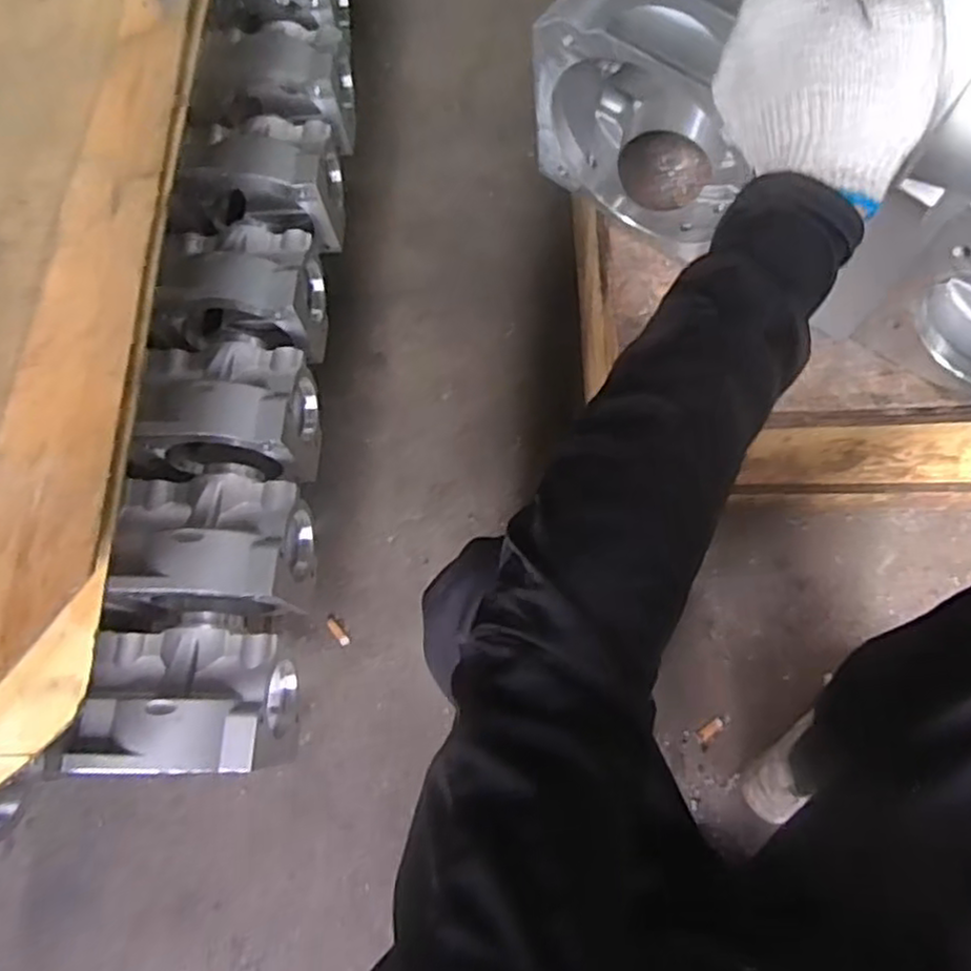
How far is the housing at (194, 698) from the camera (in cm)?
73.9
